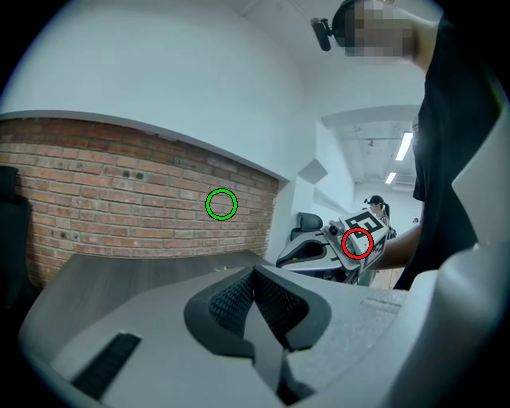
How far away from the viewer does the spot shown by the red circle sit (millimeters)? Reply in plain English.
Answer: 149 millimetres, roughly.
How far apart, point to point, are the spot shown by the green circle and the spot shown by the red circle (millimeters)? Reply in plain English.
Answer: 750 millimetres
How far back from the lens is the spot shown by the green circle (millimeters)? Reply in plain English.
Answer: I'd say 790 millimetres.
